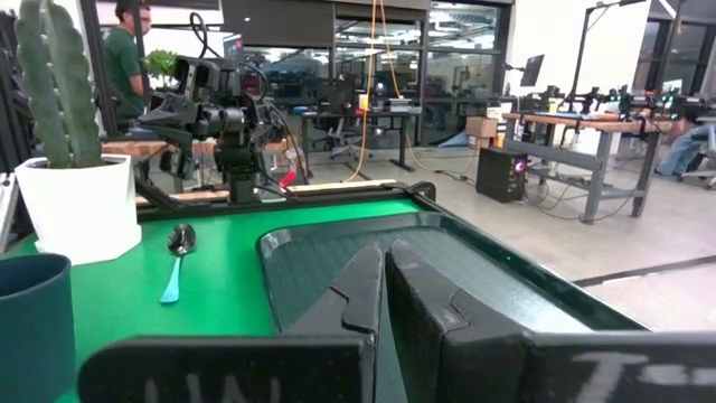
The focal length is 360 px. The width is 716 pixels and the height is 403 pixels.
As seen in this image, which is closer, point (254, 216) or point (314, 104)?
point (254, 216)

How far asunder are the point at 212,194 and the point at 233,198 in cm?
7.8

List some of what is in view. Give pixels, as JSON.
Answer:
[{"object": "person", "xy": [123, 56]}]

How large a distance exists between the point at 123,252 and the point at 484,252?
1.815 ft

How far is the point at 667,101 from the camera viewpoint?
10.558ft

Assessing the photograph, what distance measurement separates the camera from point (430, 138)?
5783mm

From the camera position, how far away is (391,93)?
5284 millimetres

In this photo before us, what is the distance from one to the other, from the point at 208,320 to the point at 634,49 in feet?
17.00

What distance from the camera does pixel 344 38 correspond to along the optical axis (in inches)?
196.14

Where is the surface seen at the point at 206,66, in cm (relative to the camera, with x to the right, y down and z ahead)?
(-22.5, -19.9, 53.9)

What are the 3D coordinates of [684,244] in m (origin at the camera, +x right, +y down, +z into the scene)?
(2.487, 0.340, 2.729)

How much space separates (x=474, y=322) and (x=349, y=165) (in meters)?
4.77

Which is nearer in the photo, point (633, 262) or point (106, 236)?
point (106, 236)

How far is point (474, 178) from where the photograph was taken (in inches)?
176.45

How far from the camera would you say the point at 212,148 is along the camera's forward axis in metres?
0.70

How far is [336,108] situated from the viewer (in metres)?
4.63

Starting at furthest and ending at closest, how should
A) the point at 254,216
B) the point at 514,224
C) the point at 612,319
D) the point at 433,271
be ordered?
the point at 514,224, the point at 254,216, the point at 612,319, the point at 433,271

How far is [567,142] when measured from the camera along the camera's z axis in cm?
373.3
